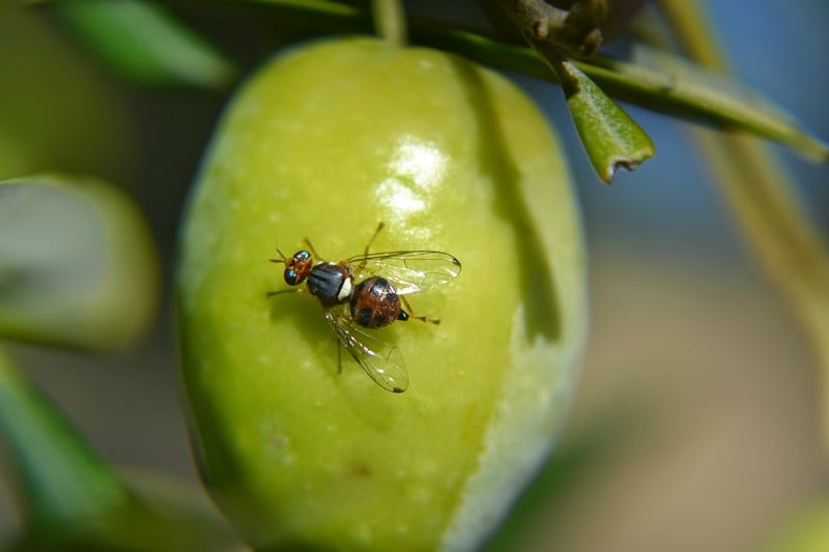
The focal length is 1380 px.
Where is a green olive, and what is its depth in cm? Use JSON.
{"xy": [286, 348], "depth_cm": 5.6}
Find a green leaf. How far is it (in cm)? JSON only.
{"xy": [603, 124], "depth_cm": 4.9}
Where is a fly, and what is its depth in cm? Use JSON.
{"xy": [369, 299], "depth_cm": 5.9}
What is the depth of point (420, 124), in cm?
5.7
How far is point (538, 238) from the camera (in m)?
0.058
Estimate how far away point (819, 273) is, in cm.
7.2
